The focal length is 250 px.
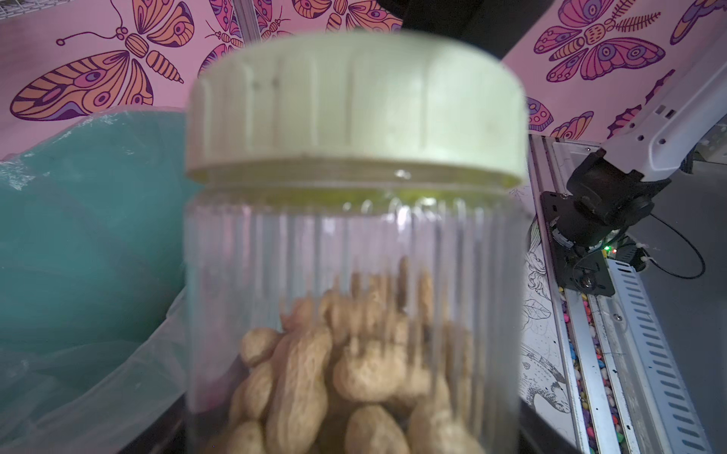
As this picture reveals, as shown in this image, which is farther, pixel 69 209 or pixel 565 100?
pixel 565 100

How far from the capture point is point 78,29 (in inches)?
15.05

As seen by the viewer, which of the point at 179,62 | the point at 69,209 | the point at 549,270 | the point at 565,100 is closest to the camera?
the point at 69,209

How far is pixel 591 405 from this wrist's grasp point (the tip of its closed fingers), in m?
0.381

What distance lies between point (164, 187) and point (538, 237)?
56.4 cm

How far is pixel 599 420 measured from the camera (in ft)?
0.958

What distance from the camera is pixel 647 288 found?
1.267 feet

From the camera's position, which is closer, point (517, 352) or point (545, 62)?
point (517, 352)

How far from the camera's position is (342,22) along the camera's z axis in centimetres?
57.9

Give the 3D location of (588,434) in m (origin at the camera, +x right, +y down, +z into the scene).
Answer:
(0.265, 0.221, 0.285)

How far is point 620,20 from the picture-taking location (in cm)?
48.0

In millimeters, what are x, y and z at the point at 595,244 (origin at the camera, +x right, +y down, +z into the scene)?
(389, 33, 406)

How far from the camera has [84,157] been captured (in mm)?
225

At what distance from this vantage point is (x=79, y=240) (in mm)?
231

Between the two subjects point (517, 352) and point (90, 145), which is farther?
point (517, 352)

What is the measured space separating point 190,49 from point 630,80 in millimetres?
938

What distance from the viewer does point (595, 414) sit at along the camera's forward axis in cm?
29.6

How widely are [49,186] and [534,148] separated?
2.647 ft

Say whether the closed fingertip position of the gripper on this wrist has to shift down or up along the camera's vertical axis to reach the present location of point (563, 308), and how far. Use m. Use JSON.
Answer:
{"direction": "down", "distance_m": 0.068}

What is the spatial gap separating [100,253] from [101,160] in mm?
84

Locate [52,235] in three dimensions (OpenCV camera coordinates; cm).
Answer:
(-25.0, 1.1, 21.3)

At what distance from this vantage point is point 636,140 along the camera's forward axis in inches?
12.08

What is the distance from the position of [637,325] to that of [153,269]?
0.639 metres

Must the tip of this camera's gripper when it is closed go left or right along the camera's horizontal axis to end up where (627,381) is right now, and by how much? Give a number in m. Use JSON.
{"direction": "right", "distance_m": 0.340}

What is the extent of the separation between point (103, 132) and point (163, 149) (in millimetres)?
44

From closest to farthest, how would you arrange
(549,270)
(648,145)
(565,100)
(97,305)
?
(97,305) → (648,145) → (549,270) → (565,100)

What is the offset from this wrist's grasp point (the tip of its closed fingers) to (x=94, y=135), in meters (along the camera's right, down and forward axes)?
(-0.228, -0.123, 0.131)
